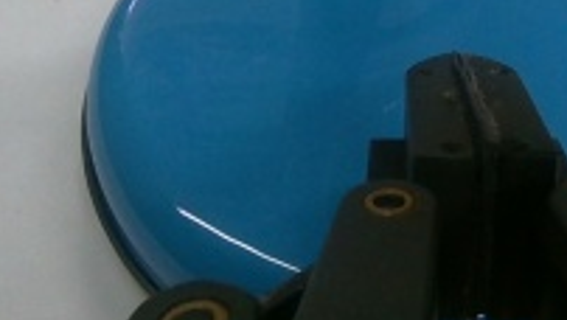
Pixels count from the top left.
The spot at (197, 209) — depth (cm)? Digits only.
11.7

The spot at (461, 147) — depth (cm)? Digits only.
8.0

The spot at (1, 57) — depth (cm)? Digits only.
16.4

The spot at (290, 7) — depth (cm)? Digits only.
14.2

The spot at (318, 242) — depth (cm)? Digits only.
11.2

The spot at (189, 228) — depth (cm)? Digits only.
11.6

